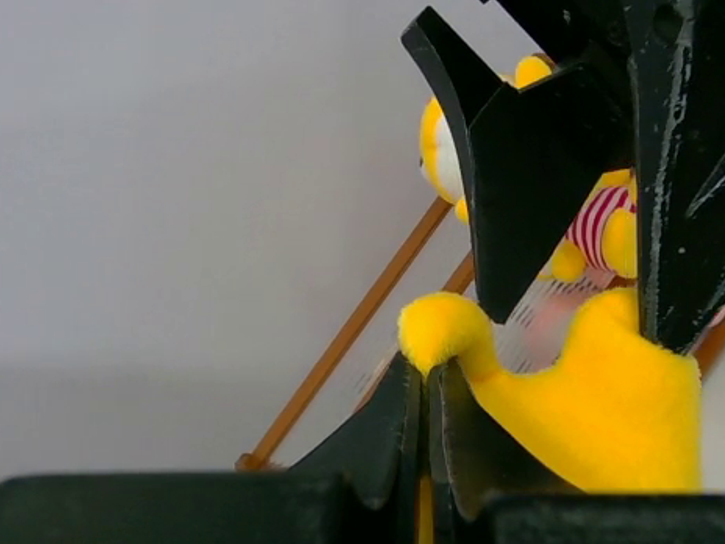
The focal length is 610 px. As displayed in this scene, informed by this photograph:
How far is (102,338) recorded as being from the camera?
0.70 m

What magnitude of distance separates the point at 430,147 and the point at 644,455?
16.13 inches

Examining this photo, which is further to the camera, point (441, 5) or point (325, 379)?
point (441, 5)

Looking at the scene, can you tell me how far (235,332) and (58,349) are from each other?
191 millimetres

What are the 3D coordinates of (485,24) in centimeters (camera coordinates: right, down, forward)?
(16.0, -32.2, 78.7)

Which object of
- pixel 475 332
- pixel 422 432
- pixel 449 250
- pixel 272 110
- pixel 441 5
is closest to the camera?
pixel 422 432

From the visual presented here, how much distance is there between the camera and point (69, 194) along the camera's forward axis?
641 millimetres

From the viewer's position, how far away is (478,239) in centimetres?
23.7

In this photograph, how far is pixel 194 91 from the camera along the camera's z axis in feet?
2.17

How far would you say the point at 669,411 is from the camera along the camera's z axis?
0.462 ft

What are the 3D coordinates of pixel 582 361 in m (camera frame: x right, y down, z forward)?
(0.055, 0.022, 0.147)

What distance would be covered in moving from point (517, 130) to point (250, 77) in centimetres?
50.2

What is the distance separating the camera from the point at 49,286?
2.163ft

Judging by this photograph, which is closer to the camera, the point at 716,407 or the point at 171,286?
the point at 716,407

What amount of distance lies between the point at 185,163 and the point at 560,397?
60.6 cm

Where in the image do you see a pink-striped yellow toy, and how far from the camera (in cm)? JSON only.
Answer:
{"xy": [597, 222], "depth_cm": 51.4}

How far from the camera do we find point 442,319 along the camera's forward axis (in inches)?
5.30

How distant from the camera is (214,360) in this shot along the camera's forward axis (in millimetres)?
772
